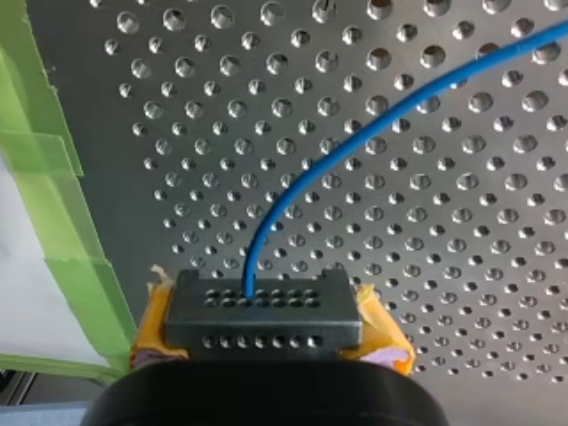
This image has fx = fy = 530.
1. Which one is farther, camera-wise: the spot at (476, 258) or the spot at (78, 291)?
spot at (78, 291)
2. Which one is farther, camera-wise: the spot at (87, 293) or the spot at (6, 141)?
spot at (87, 293)
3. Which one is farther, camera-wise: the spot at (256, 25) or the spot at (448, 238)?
spot at (448, 238)
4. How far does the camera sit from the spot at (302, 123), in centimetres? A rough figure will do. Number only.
24
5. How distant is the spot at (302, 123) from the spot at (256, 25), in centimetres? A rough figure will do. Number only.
5
